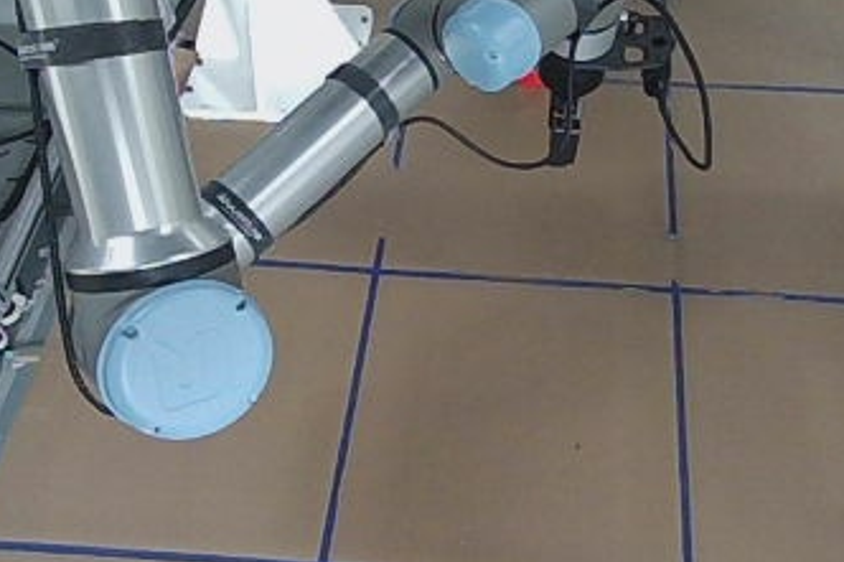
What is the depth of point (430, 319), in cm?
121.4
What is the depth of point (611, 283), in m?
1.245
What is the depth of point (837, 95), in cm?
145.7
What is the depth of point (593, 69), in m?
0.929
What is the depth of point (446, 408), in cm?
113.9
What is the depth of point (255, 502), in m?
1.067
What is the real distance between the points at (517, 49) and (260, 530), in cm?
61.1
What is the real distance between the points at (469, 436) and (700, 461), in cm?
27.5
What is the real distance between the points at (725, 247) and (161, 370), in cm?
85.5
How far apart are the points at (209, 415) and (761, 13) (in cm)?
125.5
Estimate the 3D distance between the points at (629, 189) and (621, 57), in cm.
43.0
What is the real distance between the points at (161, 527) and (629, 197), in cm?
75.2
